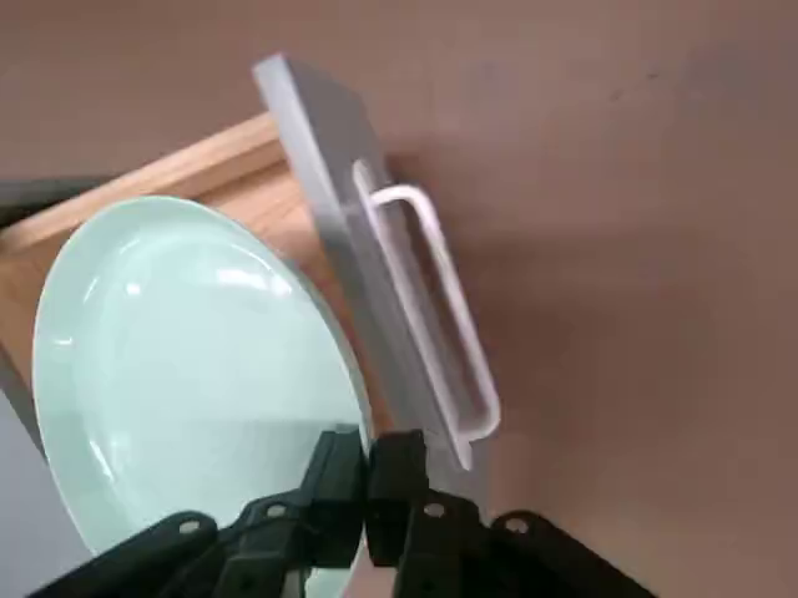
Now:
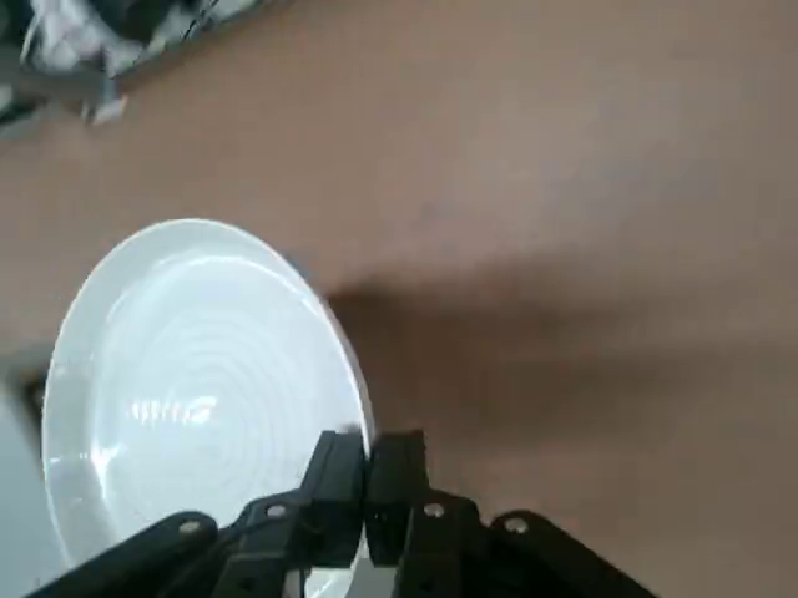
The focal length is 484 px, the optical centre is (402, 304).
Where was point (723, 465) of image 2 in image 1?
[742, 379]
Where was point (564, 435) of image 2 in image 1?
[592, 347]
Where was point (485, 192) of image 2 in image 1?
[556, 66]
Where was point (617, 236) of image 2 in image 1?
[694, 135]
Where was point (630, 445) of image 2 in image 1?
[658, 358]
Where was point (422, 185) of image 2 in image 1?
[479, 46]
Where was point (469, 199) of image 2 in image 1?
[535, 72]
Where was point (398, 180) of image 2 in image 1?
[449, 36]
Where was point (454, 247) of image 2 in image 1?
[507, 129]
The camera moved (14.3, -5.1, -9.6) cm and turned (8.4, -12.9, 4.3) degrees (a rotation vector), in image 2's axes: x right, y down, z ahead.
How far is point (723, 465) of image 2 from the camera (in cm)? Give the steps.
Same point in image 1: (742, 379)
Lens distortion: small
Corrected for the turn = (742, 379) rotated by (-8.4, 12.9, -4.3) degrees = (967, 443)
Disparity in x = 967 - 723 = 244 px
Pixels from centre = 967 - 402 = 565 px
Depth = (focal length * move right - pixels from centre * move ahead) / disparity = (484 * 14.3 - 565 * (-9.6)) / 244 = (6921.2 - (-5424)) / 244 = 12345.2 / 244 = 50.6 cm
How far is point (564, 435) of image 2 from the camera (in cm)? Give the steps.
Same point in image 1: (592, 347)
Lens distortion: small
Corrected for the turn = (592, 347) rotated by (-8.4, 12.9, -4.3) degrees = (746, 409)
Disparity in x = 746 - 564 = 182 px
Pixels from centre = 746 - 402 = 344 px
Depth = (focal length * move right - pixels from centre * move ahead) / disparity = (484 * 14.3 - 344 * (-9.6)) / 182 = (6921.2 - (-3302.4)) / 182 = 10223.6 / 182 = 56.2 cm
